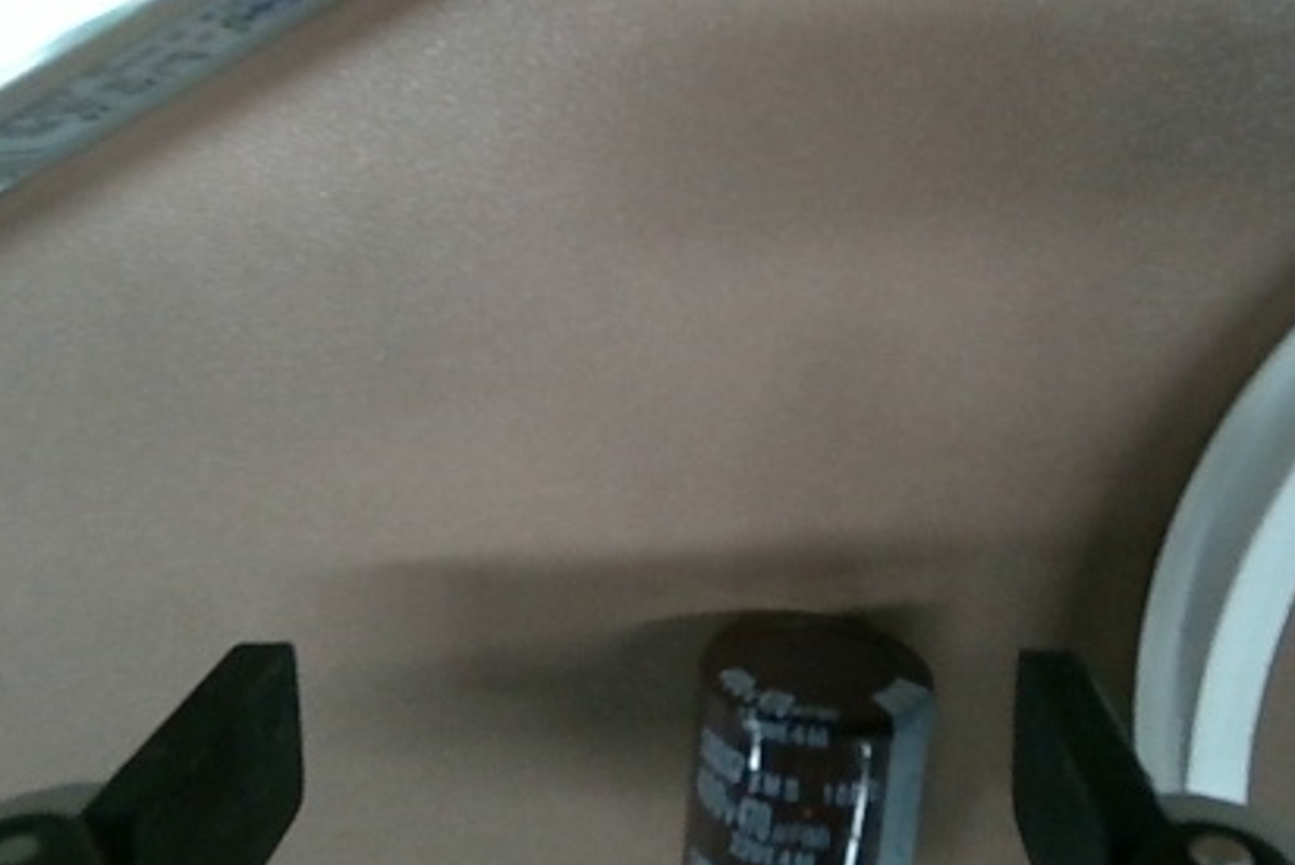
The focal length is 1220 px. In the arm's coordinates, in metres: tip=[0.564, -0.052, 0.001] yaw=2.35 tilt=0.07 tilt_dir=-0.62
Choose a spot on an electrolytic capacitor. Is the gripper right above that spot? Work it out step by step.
Electrolytic capacitor: at (793, 813)
Going straight down, the gripper lands at: (665, 686)
Gap right in the picture ≈ 0.018 m
Gap up in the picture ≈ -0.003 m
Picture right, in the arm's axes = (cos(yaw), sin(yaw)) = (cos(2.35), sin(2.35)) = (-0.703, 0.711)
Picture up, in the arm's axes = (-sin(yaw), cos(yaw)) = (-0.711, -0.703)
Move = gap right × picture right + gap up × picture up = 0.018 × (-0.703, 0.711) + (-0.003) × (-0.711, -0.703) = (-0.011, 0.015) m
Goal = tip + move = (0.564, -0.052) + (-0.011, 0.015) = (0.553, -0.037) m
Distance to move = √((-0.011)² + 0.015²) = 0.019 m
Lined up (within 0.02 m)? 0.019 < 0.02, so yes
